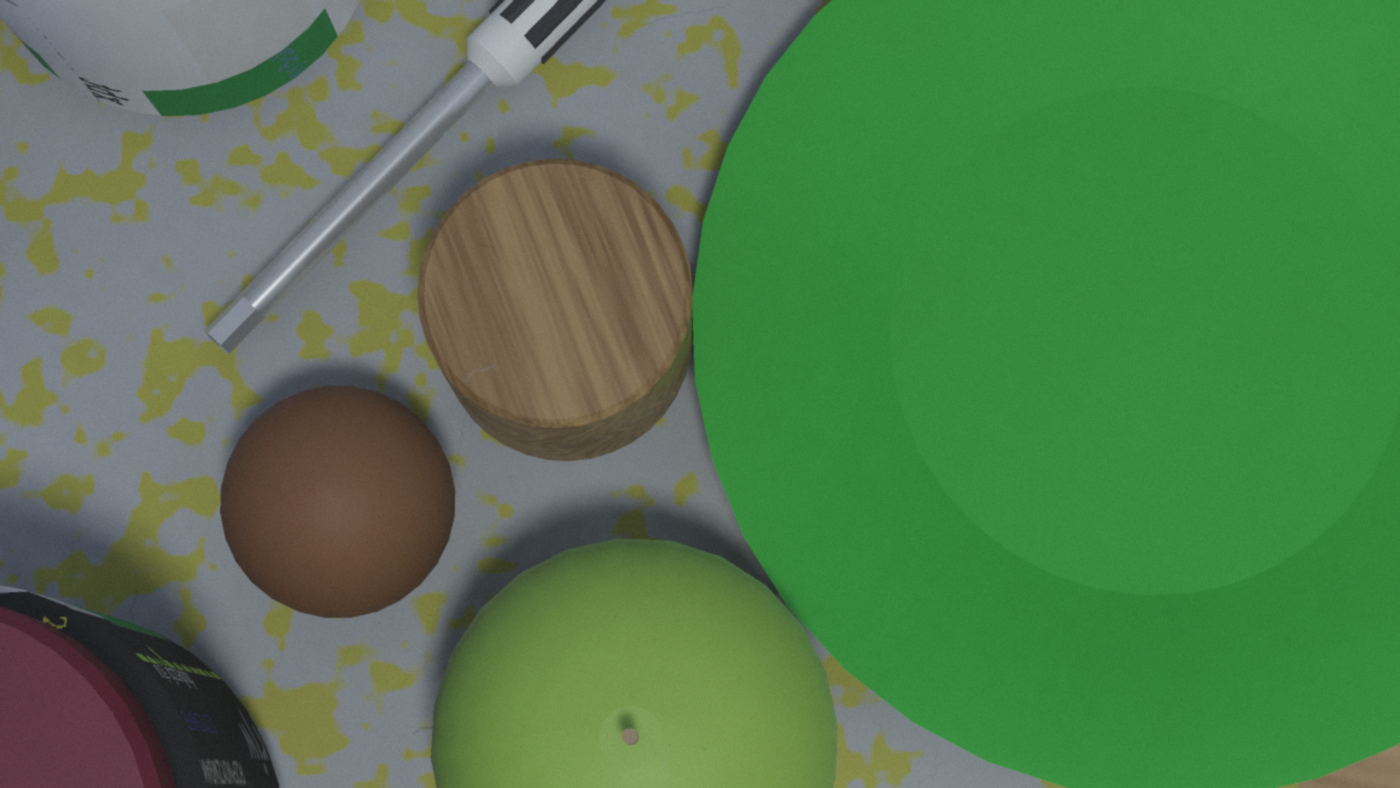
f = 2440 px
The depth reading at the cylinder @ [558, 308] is 43.0 cm.
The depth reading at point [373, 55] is 48.6 cm.
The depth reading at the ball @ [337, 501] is 42.9 cm.
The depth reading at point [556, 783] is 40.0 cm.
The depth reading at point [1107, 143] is 47.9 cm.
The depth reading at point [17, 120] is 48.3 cm.
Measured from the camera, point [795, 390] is 46.3 cm away.
